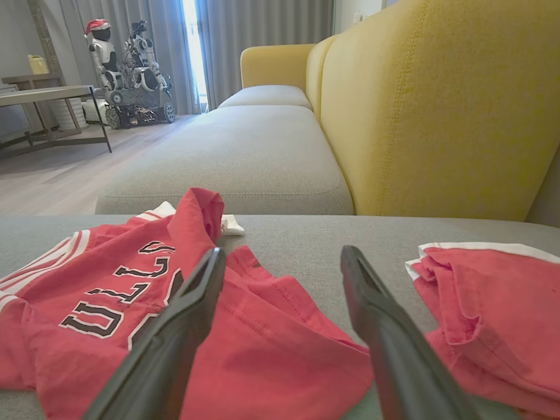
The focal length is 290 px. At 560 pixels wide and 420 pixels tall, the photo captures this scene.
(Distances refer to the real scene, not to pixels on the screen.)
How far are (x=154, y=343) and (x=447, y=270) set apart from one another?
21.2cm

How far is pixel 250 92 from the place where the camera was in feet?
7.26

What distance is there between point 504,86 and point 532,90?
0.04m

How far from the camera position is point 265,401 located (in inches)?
5.98

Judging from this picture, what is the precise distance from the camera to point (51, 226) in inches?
15.67

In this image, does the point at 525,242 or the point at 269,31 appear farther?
the point at 269,31

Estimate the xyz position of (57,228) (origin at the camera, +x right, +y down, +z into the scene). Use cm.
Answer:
(-31.0, 2.5, 39.3)

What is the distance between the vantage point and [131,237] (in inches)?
11.53

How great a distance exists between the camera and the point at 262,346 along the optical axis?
16.4 cm

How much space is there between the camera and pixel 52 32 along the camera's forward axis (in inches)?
115.70

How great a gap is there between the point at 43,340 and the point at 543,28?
0.66 metres

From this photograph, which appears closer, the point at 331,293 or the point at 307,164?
the point at 331,293

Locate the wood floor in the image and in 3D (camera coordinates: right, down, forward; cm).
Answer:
(21, 187), at (-148.0, -13.1, 161.1)

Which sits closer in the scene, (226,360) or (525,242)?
(226,360)

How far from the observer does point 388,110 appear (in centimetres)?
48.2

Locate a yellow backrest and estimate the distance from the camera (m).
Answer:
[448, 105], 0.449 m

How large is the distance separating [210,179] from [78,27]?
3899 mm

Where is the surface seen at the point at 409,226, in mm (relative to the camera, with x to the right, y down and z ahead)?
(170, 22, 378)

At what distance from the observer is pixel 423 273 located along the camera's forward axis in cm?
24.6
